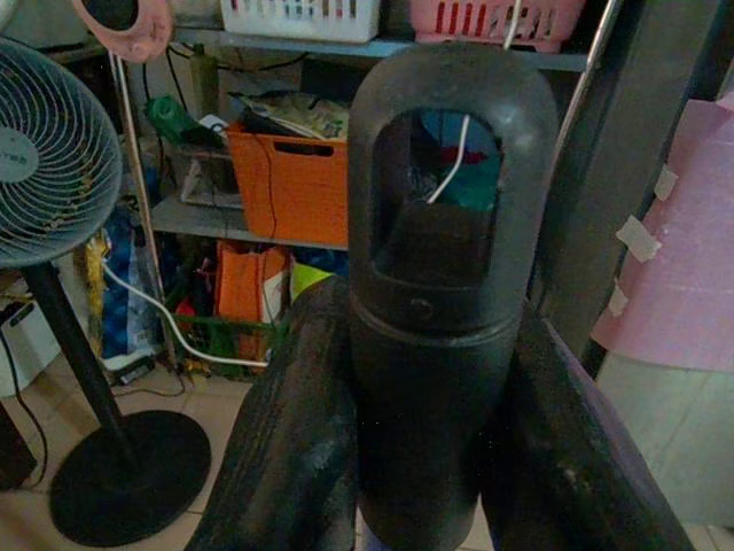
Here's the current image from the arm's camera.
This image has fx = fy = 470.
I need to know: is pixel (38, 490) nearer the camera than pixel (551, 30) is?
no
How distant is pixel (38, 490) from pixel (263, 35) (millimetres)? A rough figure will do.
912 millimetres
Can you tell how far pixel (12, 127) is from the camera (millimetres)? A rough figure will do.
524 millimetres
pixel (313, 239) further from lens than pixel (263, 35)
yes
